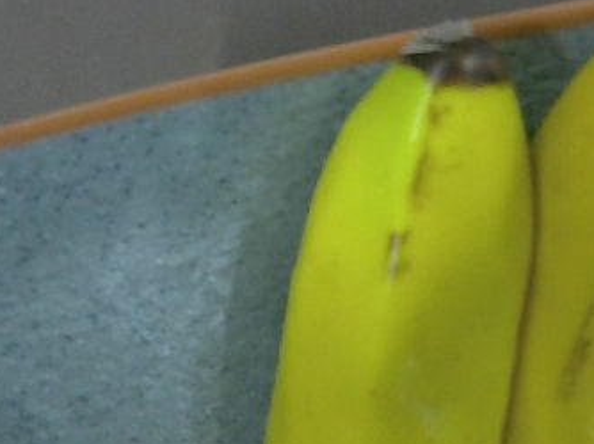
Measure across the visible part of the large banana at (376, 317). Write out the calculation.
Physical size ≈ 3.7 cm
Edges: (291, 305), (514, 338)
Apparent size = √((514 - 291)² + (338 - 305)²) = 225 px
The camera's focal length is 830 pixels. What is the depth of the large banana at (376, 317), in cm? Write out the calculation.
Distance from the camera = focal length × physical size / apparent size = 830 × 3.7 / 225 = 13.6 cm
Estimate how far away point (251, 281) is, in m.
0.156
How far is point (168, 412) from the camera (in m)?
0.155
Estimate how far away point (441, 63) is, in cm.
13.0
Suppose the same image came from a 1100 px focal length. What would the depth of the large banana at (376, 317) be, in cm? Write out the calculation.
Distance from the camera = focal length × physical size / apparent size = 1100 × 3.7 / 225 = 18.1 cm
